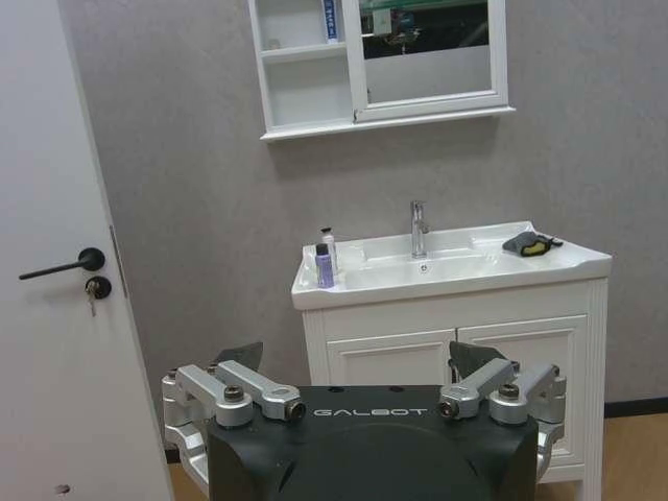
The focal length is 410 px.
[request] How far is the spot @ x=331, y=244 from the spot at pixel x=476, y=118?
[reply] ~64 cm
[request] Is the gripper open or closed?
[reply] Open
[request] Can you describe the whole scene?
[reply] A white vanity with a sink and a chrome tap stands against a grey wall, with a white mirrored cabinet above it. A couple of small bottles and a dark grey and yellow item sit on the sink top, and a white door with a black handle is on the left. Part of a black and silver gripper shows at the bottom.
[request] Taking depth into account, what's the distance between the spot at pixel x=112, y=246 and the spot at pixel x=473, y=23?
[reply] ~117 cm
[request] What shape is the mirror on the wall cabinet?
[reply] The mirror is rectangular.
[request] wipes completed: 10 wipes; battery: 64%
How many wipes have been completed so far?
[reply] 10 wipes
